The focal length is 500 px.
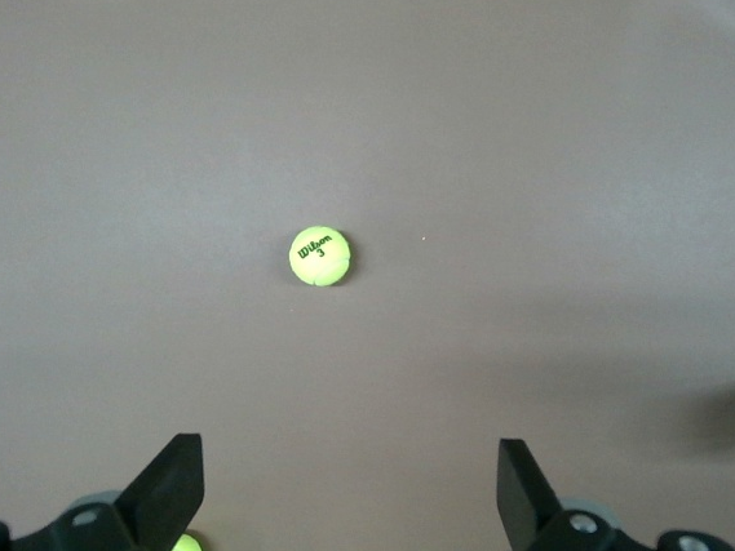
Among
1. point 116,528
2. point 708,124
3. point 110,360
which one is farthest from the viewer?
point 110,360

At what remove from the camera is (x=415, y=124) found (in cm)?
59.8

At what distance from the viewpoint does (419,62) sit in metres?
0.59

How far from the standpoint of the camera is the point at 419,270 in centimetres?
60.7

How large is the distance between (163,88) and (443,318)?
44.5cm

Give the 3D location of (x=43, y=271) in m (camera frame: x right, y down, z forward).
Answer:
(-0.412, -0.005, 0.644)

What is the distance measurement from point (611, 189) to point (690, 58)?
17.5 centimetres

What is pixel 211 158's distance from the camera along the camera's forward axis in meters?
0.62

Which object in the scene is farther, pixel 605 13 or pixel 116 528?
pixel 605 13

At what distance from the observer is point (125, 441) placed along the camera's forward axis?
0.65 metres

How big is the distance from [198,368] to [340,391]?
0.18 m

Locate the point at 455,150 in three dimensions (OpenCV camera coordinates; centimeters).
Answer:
(10.5, -15.0, 59.6)

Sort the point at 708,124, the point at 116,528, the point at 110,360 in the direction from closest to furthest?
the point at 116,528 < the point at 708,124 < the point at 110,360

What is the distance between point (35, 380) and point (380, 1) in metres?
0.64

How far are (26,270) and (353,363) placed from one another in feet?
1.42

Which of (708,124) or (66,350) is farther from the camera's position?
(66,350)

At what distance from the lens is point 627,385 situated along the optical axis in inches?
23.39

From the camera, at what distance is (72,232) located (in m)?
0.64

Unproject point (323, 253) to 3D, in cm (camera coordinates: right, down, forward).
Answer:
(-4.8, -2.4, 55.3)

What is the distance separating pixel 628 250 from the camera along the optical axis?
58.7cm

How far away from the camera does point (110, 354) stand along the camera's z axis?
643mm

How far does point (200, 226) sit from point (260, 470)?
0.32 meters
